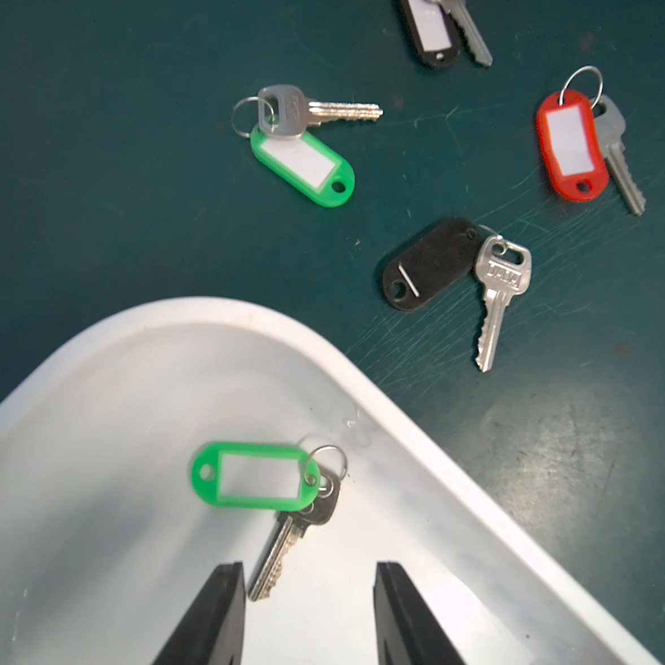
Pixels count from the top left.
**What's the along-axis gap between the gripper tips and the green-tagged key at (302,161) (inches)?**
~4.2 inches

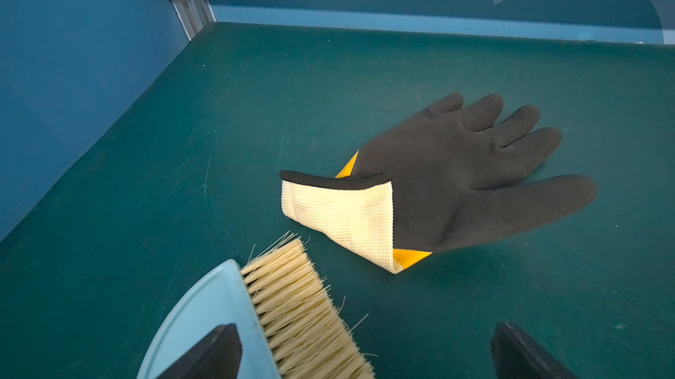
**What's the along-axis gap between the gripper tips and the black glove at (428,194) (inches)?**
~3.8 inches

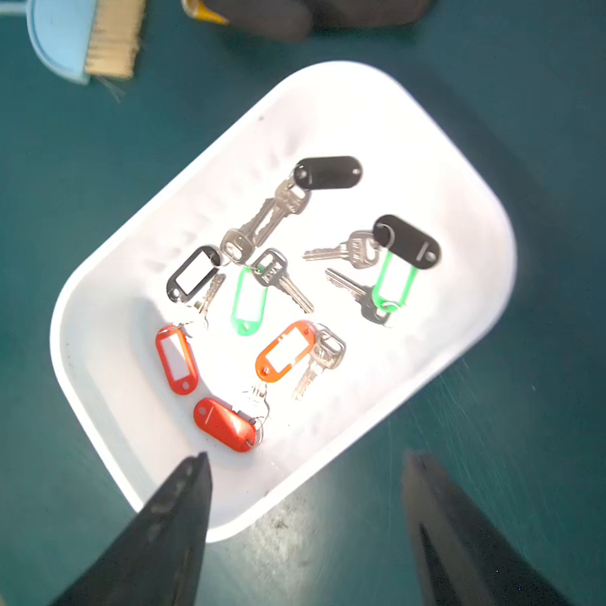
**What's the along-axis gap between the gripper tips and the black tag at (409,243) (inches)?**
~6.3 inches

